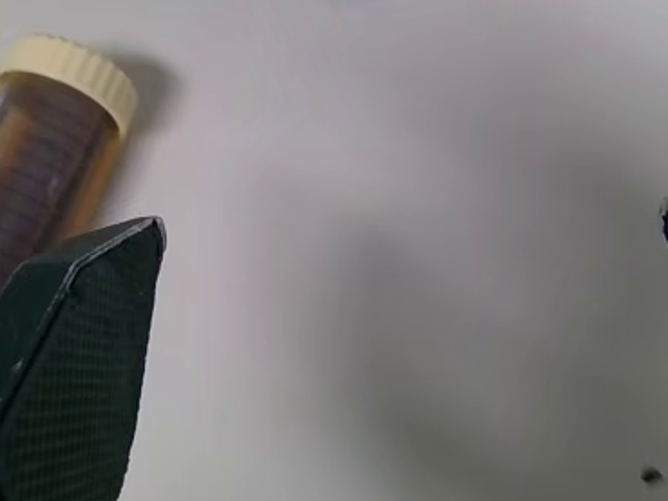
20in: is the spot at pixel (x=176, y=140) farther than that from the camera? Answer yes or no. No.
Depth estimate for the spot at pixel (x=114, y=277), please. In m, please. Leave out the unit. 0.084
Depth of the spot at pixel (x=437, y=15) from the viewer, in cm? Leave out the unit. 21.0
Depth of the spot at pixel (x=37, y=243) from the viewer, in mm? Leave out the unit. 162
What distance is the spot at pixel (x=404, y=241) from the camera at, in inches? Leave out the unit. 7.1
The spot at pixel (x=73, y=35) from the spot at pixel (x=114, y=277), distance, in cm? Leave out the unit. 15.7
